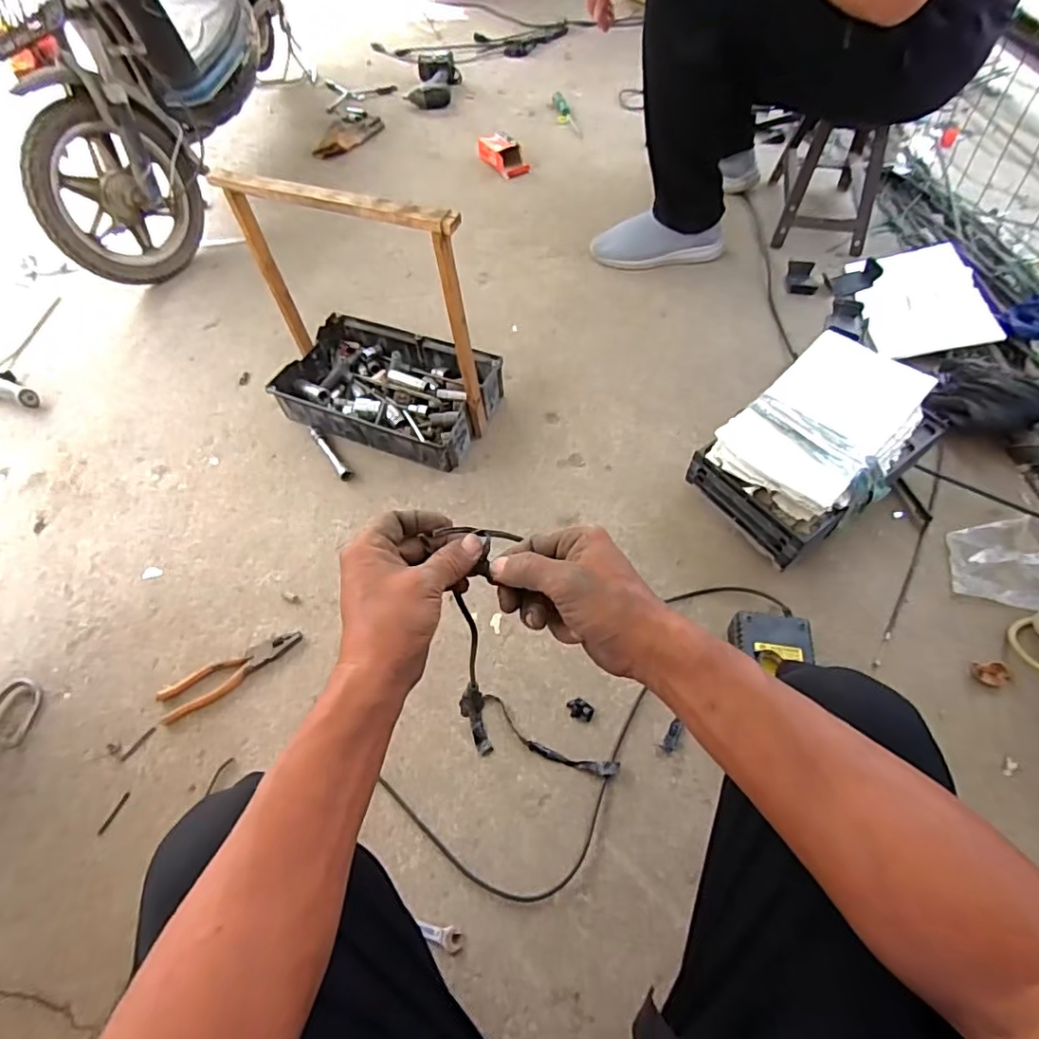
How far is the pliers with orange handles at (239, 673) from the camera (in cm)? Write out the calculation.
Edges: (161, 719), (303, 637)
Real span ≈ 22.1 cm
Span in the image = sqrt((303 - 161)^2 + (719 - 637)^2) = 164 px
Focal length ≈ 560 px
Distance from the camera = focal length * real span / span in the image = 560 * 22.1 / 164 = 75.5 cm
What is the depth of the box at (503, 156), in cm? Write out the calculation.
Edges: (479, 137), (527, 173)
Real span ≈ 14.9 cm
Span in the image = sqrt((527 - 479)^2 + (173 - 137)^2) = 60 px
Distance from the camera = focal length * real span / span in the image = 560 * 14.9 / 60 = 139.1 cm
